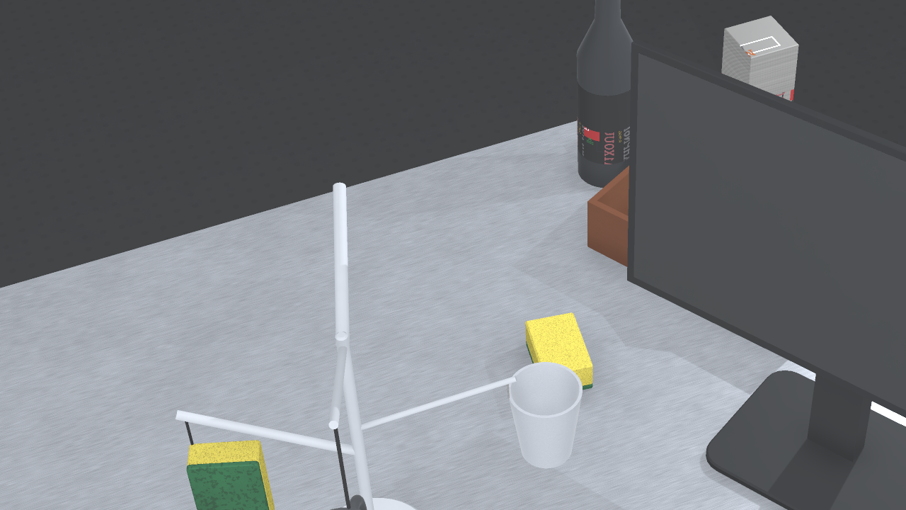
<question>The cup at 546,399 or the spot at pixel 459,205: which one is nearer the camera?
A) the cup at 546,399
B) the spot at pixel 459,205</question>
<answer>A</answer>
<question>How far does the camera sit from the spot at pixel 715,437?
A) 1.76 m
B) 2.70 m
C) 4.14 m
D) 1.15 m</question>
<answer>A</answer>
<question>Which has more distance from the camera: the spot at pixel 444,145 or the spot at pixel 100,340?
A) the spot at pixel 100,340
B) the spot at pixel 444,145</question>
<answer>B</answer>
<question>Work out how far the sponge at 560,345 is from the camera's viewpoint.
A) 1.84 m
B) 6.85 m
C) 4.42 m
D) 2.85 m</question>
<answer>A</answer>
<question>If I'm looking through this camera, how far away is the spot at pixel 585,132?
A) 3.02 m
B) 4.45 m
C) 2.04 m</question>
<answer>C</answer>
